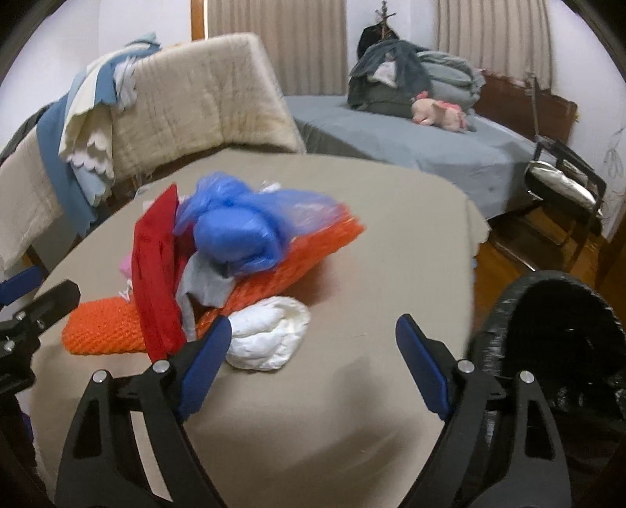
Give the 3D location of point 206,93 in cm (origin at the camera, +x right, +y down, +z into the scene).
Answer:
(-23.1, -35.1, 39.2)

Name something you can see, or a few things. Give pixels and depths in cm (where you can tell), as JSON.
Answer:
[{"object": "white crumpled wad", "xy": [270, 336], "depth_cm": 14.0}, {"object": "black-lined bin", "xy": [556, 344]}]

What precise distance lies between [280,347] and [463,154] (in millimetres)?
872

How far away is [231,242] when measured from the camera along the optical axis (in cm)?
12.8

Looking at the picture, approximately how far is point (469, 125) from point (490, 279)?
893 millimetres

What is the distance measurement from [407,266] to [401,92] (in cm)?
129.4

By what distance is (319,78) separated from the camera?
6.709 ft

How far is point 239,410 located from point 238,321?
0.067 m

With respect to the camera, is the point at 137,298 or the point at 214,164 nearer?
the point at 137,298

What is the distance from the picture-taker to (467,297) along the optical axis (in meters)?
0.199

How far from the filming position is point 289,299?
0.506ft

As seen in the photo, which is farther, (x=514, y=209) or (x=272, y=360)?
(x=514, y=209)

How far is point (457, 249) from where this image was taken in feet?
0.806

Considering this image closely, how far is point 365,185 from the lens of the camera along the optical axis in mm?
353

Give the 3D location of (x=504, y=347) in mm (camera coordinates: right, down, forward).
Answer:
(150, 72, 135)

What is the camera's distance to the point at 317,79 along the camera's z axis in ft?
6.733

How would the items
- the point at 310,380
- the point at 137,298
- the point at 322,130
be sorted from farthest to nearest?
the point at 322,130
the point at 310,380
the point at 137,298

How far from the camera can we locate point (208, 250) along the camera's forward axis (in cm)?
13.2
